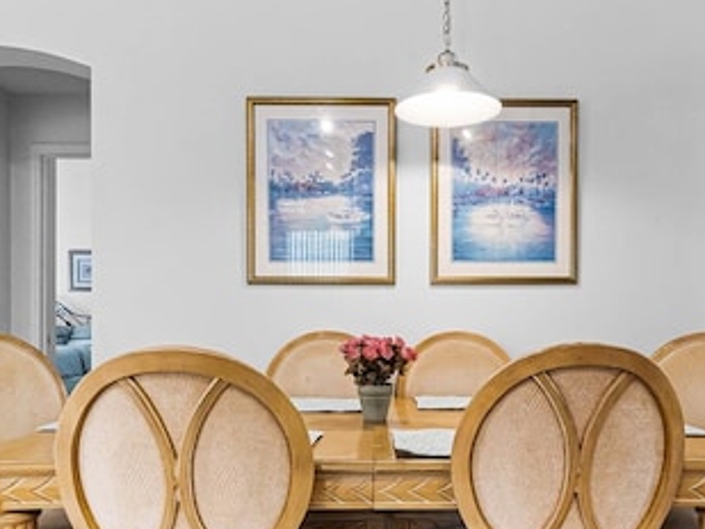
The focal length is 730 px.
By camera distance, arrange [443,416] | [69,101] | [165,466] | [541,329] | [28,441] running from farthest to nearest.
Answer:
1. [69,101]
2. [541,329]
3. [443,416]
4. [28,441]
5. [165,466]

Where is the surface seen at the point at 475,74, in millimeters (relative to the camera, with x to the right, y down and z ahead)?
(538, -817, 3170)

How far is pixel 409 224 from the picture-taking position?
315 centimetres

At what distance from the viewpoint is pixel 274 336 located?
3141 millimetres

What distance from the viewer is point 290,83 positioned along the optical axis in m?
3.19

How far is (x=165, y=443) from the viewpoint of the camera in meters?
1.41

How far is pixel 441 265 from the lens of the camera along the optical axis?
3121 mm

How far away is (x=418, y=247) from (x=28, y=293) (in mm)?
2751

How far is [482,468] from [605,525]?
0.29 metres

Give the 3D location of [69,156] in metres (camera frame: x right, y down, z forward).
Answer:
(-1.74, -0.66, 4.68)

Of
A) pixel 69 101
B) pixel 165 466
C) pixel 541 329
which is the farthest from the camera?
pixel 69 101

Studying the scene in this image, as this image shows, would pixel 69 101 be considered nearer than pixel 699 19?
No

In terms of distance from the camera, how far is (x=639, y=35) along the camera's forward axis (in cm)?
313

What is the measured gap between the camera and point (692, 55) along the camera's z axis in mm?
3114

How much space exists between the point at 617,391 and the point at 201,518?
863 millimetres

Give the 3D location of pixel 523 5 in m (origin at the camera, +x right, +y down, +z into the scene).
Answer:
(0.74, -1.11, 3.17)

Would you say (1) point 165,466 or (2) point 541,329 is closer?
(1) point 165,466

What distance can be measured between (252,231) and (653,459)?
2.08 m

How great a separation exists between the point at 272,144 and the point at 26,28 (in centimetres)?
114

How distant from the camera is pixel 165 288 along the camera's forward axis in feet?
10.4

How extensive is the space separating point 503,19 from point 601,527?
2.35 metres

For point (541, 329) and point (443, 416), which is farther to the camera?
point (541, 329)

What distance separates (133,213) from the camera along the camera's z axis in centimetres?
318
